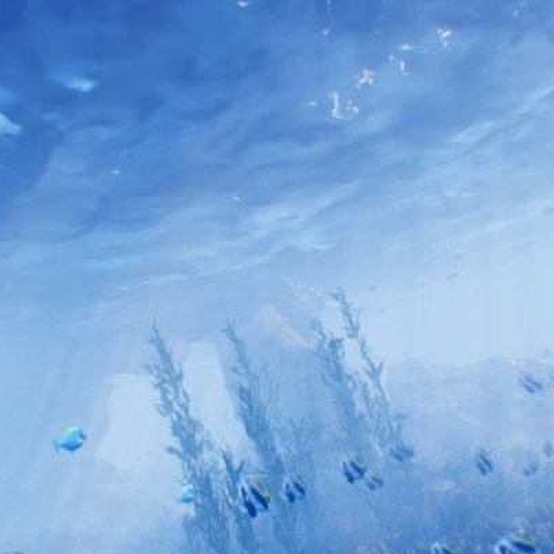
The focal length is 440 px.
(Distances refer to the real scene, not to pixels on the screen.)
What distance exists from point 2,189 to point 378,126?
11.5m

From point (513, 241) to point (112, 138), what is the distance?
37450mm

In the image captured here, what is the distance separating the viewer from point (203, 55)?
9.86m

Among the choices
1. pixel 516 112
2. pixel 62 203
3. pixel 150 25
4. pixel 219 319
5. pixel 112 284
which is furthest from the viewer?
pixel 219 319

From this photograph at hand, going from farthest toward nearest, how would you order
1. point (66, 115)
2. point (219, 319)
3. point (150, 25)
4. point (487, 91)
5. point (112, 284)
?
point (219, 319) → point (112, 284) → point (487, 91) → point (66, 115) → point (150, 25)

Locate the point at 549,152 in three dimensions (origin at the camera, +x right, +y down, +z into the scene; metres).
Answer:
(12.43, -5.63, 21.70)

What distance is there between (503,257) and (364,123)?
122ft

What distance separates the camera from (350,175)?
58.2 ft

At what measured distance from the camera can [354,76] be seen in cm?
1215

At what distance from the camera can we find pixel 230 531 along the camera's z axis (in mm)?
16325

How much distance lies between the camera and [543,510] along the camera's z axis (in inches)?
425

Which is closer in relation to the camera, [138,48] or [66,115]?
[138,48]

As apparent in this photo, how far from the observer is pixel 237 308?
26773 mm

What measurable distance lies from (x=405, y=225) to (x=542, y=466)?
547 inches

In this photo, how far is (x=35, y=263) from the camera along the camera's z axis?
54.8 ft

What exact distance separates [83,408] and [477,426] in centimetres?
2405

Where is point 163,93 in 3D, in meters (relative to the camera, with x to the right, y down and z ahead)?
(-2.70, -4.27, 10.49)

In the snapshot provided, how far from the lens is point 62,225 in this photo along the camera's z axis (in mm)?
14637

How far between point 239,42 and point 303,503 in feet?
40.1

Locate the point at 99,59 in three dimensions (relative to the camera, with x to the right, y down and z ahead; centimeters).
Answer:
(-364, -439, 909)

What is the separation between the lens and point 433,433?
23049 mm

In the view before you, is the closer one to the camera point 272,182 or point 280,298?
point 272,182

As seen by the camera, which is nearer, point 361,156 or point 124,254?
point 361,156
